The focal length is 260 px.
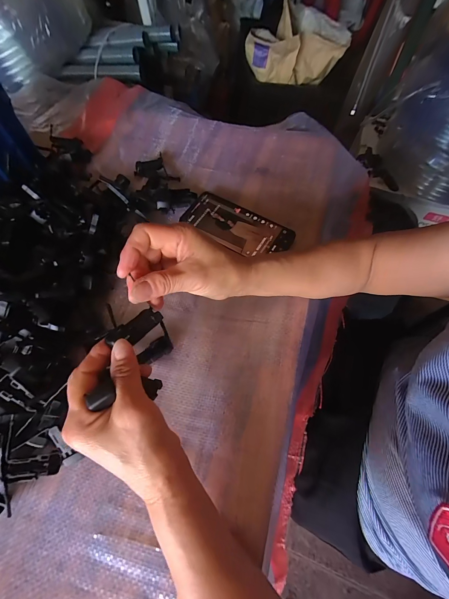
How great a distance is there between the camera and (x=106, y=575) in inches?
9.19

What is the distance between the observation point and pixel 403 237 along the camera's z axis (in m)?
0.29

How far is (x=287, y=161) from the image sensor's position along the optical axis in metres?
0.47

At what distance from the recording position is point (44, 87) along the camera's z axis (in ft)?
1.92

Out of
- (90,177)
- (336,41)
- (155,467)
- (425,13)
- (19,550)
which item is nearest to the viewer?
(155,467)

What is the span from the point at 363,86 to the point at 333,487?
1183mm

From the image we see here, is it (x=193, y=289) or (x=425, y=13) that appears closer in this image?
(x=193, y=289)

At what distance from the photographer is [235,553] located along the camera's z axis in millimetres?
207

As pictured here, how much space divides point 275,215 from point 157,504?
0.38m

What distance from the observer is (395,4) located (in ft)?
2.42

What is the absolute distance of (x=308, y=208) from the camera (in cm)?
41.8

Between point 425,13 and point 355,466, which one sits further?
point 425,13

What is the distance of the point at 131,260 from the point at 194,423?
7.39 inches

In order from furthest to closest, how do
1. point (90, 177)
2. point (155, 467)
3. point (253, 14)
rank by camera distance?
1. point (253, 14)
2. point (90, 177)
3. point (155, 467)

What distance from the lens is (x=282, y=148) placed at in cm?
48.1

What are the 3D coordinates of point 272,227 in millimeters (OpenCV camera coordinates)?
(71, -108, 391)

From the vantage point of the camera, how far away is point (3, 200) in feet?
1.24

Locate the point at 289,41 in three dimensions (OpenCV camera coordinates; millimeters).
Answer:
(209, -837, 846)

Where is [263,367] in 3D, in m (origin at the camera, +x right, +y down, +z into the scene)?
(0.047, 0.082, 0.312)

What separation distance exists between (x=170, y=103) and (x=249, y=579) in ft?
2.47

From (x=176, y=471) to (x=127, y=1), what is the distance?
4.239 ft

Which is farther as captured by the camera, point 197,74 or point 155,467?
point 197,74

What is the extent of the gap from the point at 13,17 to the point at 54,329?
709 millimetres
